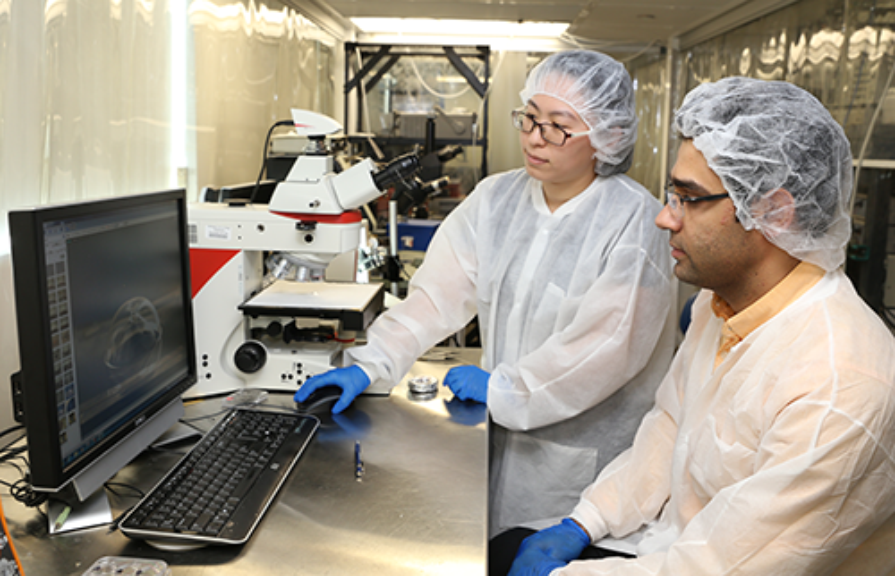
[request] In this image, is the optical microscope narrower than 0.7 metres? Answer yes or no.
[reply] Yes
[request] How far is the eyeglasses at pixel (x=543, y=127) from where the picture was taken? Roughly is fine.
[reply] 1.9 metres
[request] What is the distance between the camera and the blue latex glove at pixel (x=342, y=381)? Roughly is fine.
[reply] 1.8 metres
